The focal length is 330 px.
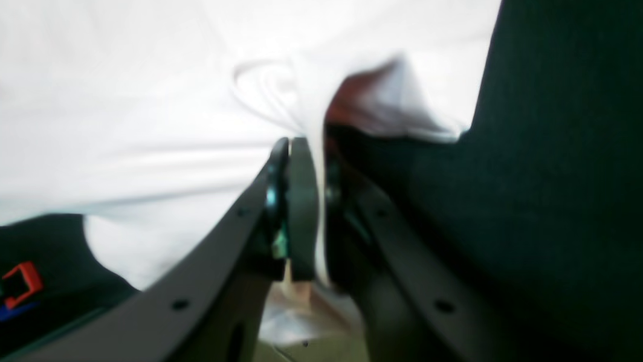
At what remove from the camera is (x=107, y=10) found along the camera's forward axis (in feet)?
0.658

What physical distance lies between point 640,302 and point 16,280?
44.1 centimetres

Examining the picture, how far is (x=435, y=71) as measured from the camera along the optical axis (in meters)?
0.151

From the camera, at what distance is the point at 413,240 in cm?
7.5

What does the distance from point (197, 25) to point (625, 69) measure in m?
0.207

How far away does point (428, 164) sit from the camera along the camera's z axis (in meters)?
0.172

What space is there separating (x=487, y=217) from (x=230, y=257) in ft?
0.469

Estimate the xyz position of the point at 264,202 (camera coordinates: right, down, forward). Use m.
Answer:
(-0.015, 0.006, 0.086)

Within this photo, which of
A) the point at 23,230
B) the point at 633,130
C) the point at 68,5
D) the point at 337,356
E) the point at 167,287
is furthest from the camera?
the point at 337,356

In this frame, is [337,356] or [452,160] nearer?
[452,160]

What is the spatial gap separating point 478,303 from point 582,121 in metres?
0.137

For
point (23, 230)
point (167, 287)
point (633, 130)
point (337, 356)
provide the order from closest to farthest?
point (167, 287) < point (633, 130) < point (23, 230) < point (337, 356)

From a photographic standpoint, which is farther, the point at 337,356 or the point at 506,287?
the point at 337,356

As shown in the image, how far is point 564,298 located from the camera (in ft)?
0.536

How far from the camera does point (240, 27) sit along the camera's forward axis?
0.579 ft

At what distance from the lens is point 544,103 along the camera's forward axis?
0.507ft

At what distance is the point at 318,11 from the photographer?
6.45 inches

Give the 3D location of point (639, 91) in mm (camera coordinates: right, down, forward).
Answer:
(135, -38, 144)

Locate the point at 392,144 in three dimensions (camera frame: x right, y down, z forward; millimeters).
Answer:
(37, -19, 174)

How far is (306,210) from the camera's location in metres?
0.090

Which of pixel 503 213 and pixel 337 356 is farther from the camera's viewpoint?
pixel 337 356

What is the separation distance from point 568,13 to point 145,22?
0.217 m

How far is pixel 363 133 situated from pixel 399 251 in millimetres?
109
